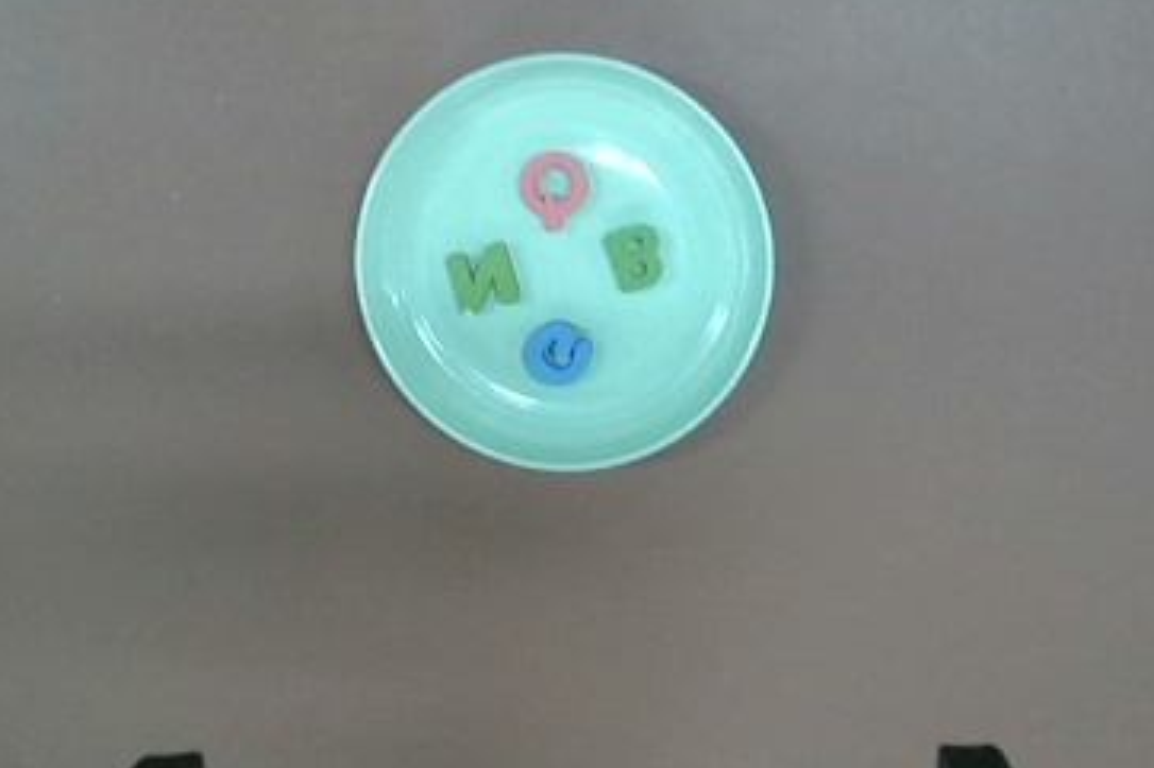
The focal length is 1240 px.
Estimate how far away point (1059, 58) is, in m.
0.59
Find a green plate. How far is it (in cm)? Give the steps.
Location: (565, 243)
Endpoints: (358, 262), (773, 262)
Span in pixels = 773 - 358 = 415 px
True span ~ 19.7 cm
Depth = focal length * true span / span in pixels = 1240 * 19.7 / 415 = 58.9 cm
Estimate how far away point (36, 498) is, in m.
0.63
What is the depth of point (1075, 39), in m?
0.59
